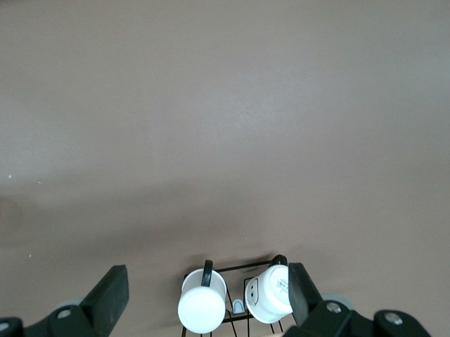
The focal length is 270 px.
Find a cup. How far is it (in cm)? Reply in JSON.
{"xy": [204, 288], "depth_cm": 49.8}
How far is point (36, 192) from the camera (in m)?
0.601
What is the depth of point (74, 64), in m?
0.576
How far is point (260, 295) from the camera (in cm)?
51.4
